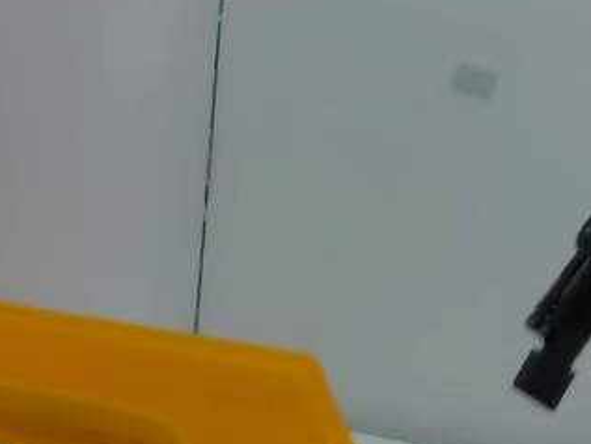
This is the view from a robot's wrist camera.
Q: Can you tell if pixel (112, 202) is more than 150 cm away from the camera?
A: No.
Q: Report the depth value at pixel (36, 125).
A: 67.0 cm.
Q: Depth of pixel (373, 357) from the viewer?
A: 85.3 cm.
Q: Estimate how far from the lens pixel (431, 84) is.
A: 82.6 cm.
Q: In this picture, how far from the camera is pixel (325, 187)?
A: 85.8 cm.
Q: Range to pixel (12, 131)?
A: 64.6 cm.
Q: Tell me how far it is between pixel (12, 131) and pixel (431, 84).
A: 31.8 cm.
Q: Along the viewing direction, how far away is pixel (222, 196)?
A: 88.6 cm.
